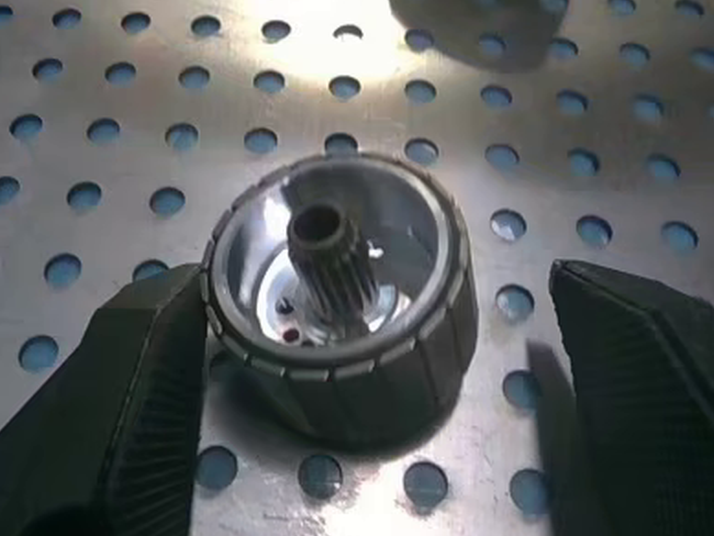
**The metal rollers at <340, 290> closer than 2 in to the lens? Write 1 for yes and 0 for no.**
0

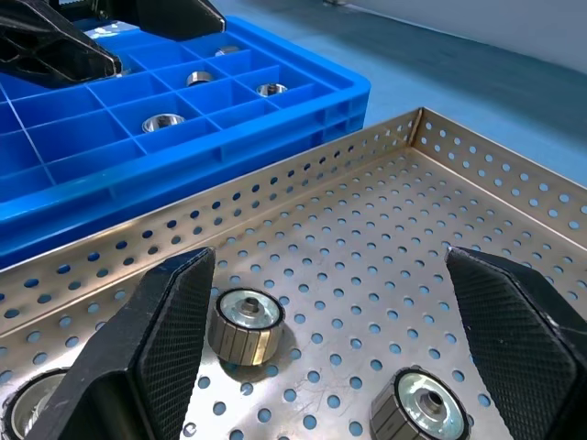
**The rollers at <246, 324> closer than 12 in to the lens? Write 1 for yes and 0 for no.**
1

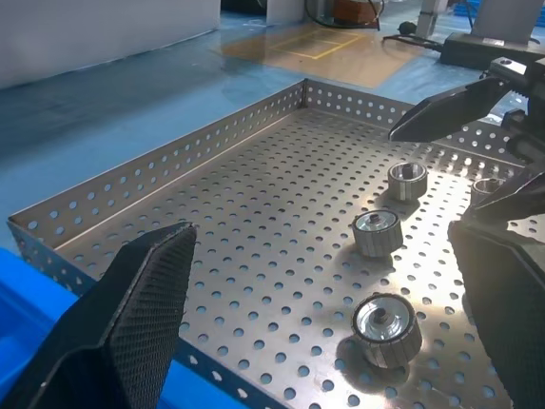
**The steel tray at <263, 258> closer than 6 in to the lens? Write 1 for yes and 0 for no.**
0

